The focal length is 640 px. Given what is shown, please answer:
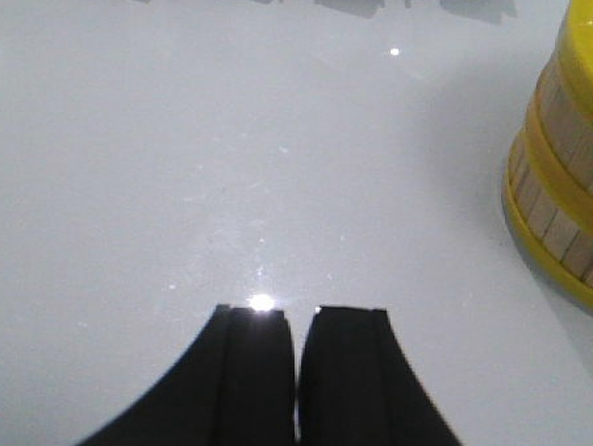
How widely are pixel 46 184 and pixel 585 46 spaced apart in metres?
0.359

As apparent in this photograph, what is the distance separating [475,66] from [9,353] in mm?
425

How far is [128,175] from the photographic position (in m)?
0.469

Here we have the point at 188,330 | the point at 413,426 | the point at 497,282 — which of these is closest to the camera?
the point at 413,426

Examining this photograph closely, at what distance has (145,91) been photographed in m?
0.528

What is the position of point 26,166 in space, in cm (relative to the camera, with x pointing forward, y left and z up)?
(47.3, 19.6, 4.1)

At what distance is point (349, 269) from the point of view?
16.60 inches

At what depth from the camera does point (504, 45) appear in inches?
22.70

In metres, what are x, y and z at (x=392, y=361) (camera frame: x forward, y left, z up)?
(0.100, -0.015, -0.021)

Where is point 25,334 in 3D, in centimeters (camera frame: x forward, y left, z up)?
(38.7, 16.0, -6.6)

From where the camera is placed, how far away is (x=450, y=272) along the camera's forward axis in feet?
1.383

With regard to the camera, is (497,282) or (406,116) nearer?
(497,282)

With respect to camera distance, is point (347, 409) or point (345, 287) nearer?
point (347, 409)

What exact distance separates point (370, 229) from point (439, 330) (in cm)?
8.6

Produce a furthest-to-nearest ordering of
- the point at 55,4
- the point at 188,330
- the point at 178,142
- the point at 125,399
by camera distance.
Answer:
the point at 55,4, the point at 178,142, the point at 188,330, the point at 125,399

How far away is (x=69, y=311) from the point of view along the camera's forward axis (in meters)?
0.397

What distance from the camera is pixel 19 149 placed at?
0.483 meters

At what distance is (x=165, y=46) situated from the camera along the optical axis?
1.860ft

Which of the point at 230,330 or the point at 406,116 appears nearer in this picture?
the point at 230,330

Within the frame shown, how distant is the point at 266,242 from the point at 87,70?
0.238 m

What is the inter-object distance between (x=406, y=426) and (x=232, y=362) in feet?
0.091

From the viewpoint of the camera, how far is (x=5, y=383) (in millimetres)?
367

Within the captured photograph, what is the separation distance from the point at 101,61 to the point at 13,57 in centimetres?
7.5
